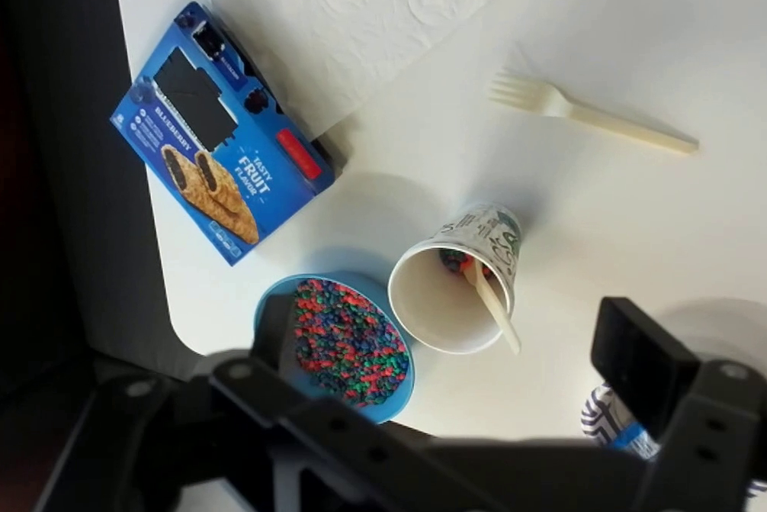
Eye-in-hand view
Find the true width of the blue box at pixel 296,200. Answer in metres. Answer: About 0.199 m.
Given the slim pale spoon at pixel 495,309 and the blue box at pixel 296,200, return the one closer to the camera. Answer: The slim pale spoon.
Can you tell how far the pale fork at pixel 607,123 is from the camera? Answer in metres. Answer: About 0.411 m.
